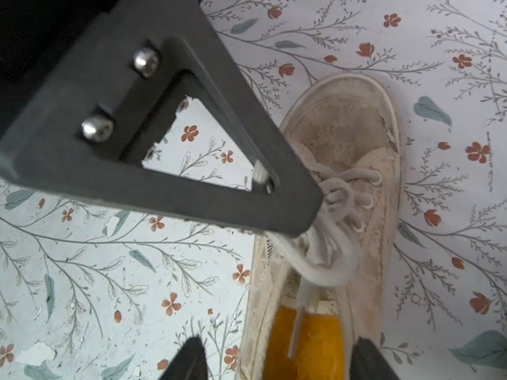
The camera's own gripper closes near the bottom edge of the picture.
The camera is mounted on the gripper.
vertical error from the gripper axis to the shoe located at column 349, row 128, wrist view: 0.02 m up
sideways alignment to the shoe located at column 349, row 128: 0.04 m to the right
